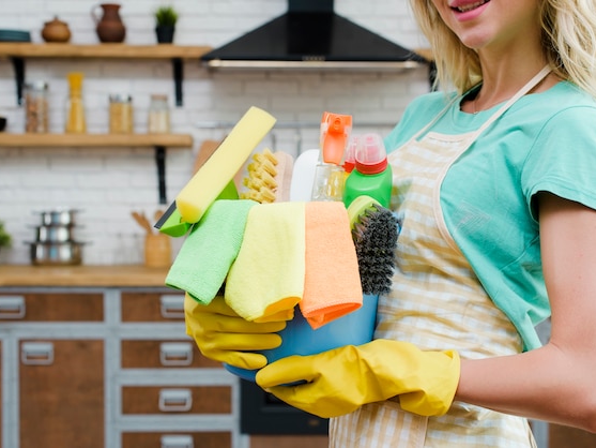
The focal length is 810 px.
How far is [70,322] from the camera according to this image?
3278 millimetres

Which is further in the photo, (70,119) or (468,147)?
(70,119)

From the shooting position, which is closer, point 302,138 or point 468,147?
point 468,147

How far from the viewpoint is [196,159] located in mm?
3944

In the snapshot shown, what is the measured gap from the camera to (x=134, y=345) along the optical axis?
328 centimetres

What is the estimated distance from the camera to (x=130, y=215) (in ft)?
13.0

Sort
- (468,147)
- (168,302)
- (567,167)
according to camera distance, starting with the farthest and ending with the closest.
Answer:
1. (168,302)
2. (468,147)
3. (567,167)

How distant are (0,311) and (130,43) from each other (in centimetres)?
146

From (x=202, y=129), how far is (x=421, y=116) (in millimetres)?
2805

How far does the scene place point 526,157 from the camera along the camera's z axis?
0.91 m

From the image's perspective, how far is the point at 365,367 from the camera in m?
0.88

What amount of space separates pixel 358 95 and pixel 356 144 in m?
3.03

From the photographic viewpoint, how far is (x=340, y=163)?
3.38 ft

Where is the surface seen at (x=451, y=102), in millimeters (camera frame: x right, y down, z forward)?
(231, -183, 1221)

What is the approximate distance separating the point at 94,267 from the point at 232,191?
2.88 meters

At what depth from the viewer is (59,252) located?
12.3 ft

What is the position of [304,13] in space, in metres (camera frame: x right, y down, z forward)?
(0.03, -0.97, 3.74)

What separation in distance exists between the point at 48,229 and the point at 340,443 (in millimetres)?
2952

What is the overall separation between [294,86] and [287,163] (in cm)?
295

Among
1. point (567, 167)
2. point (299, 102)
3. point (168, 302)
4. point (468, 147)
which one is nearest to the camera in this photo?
point (567, 167)

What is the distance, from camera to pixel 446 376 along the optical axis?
88 centimetres

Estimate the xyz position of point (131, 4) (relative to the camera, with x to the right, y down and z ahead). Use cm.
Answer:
(-81, -106, 392)

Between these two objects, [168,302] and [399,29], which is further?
[399,29]
